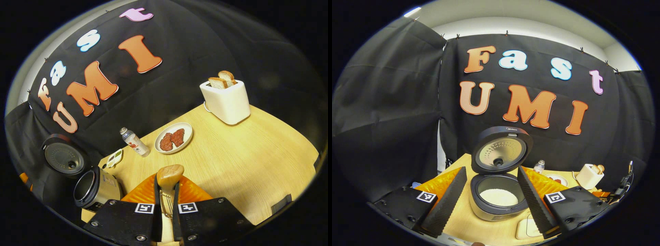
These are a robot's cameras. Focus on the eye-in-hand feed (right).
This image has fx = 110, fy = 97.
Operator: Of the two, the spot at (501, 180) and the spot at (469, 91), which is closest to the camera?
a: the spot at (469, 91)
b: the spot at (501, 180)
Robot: b
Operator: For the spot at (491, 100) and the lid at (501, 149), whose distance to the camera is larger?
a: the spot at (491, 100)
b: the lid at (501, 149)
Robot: a
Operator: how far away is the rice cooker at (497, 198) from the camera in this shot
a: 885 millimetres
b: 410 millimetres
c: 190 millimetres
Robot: b
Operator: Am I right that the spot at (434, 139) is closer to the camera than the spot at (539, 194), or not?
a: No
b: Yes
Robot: a
